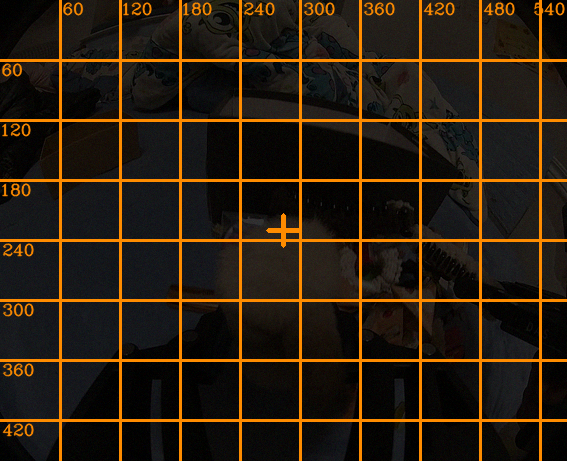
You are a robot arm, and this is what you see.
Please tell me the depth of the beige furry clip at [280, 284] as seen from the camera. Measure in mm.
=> Its depth is about 82mm.
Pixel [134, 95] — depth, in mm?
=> The camera is 480mm from pixel [134, 95].
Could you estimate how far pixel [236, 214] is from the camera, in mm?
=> Around 207mm.
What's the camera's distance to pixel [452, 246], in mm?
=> 153mm, roughly.
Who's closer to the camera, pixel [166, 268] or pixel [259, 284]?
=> Pixel [259, 284] is the nearer one.
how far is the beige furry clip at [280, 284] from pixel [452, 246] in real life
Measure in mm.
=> Estimated: 176mm.
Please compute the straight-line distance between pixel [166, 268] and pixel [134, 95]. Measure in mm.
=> 674mm
